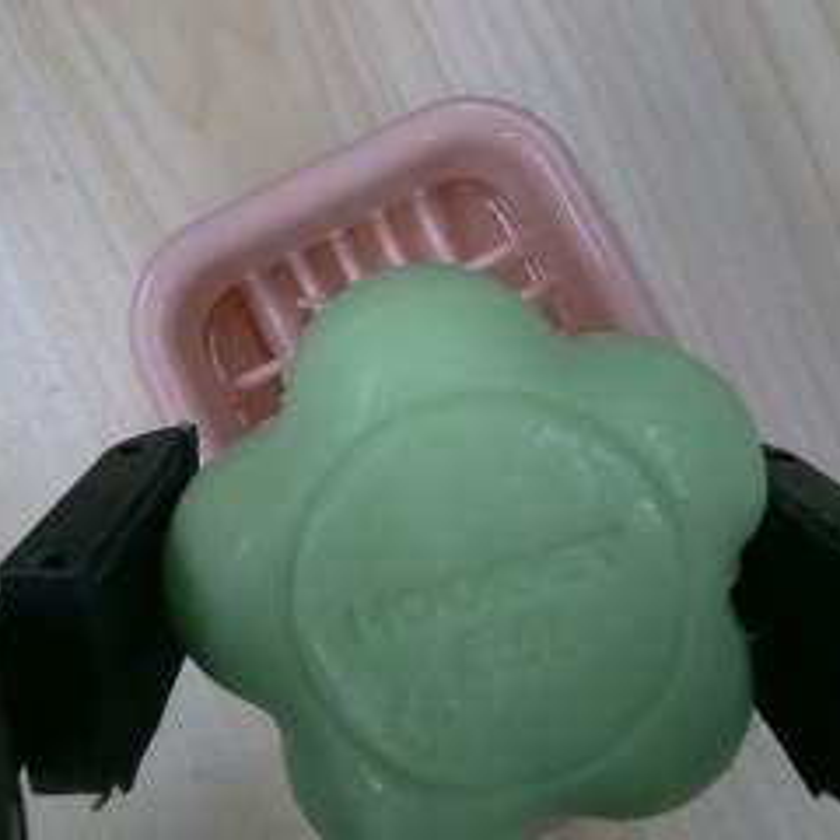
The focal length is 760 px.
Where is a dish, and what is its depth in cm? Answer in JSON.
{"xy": [204, 278], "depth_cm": 13.5}
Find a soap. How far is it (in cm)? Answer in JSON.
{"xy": [467, 579], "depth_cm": 6.8}
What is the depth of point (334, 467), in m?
0.069
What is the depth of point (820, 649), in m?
0.069
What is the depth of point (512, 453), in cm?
6.7
